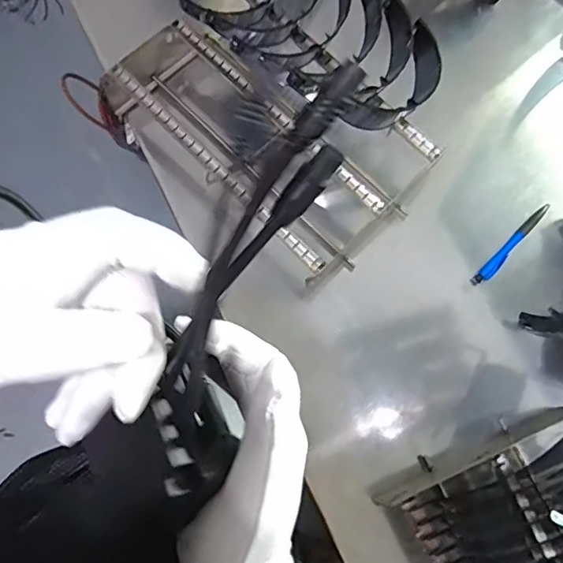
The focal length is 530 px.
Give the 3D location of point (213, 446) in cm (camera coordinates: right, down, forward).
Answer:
(-3.2, 7.8, 24.9)

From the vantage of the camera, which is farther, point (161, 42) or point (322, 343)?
point (322, 343)

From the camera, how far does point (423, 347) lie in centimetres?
114.2

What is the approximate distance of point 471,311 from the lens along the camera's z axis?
1085 millimetres

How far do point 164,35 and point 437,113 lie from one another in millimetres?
669

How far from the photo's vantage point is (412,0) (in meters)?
0.77

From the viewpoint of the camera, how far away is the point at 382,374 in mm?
1171

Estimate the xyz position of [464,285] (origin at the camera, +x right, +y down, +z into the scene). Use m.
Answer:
(0.376, 0.007, 1.088)

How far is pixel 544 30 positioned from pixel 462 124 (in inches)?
12.51

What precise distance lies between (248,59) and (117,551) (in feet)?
1.62

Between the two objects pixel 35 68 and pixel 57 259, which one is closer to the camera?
pixel 57 259

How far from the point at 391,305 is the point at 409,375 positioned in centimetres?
15.9

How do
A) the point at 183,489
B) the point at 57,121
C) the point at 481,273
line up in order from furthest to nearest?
the point at 57,121, the point at 481,273, the point at 183,489

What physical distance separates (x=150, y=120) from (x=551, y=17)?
55.2 centimetres

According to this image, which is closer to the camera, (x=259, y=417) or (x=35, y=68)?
(x=259, y=417)

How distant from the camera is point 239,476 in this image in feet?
0.77

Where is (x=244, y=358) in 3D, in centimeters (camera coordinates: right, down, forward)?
(-1.9, 4.0, 27.1)

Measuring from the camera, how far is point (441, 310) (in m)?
1.11

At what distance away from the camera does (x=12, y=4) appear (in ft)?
5.09

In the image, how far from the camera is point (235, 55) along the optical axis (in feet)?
1.91

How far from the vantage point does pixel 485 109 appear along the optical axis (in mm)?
1050

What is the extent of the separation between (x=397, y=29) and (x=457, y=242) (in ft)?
2.09

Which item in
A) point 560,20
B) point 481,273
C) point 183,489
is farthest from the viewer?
point 560,20
